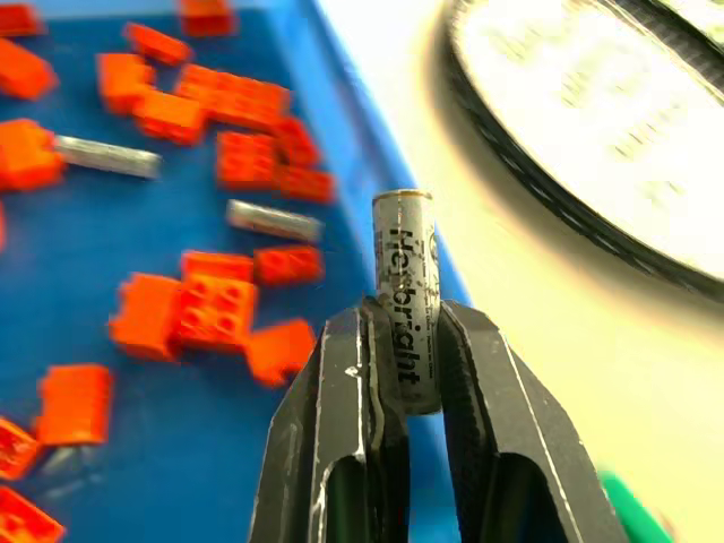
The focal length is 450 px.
The surface at (568, 112) and the surface at (675, 50): which of them is farther from the lens?
The surface at (675, 50).
Give me the direct distance from the surface at (425, 72) to the surface at (639, 63). In mm, please.
About 179 mm.
Figure out whether the surface at (57, 365) or the surface at (582, 60) is nearer the camera.
The surface at (57, 365).
Is the surface at (425, 72) less than 600 mm out from the lens?
Yep.
Which object lies further away from the lens, the surface at (639, 63) or the surface at (513, 214)?
The surface at (639, 63).
For the log: distance between the surface at (568, 112) and the surface at (57, 365)? In mm, please.
About 337 mm.
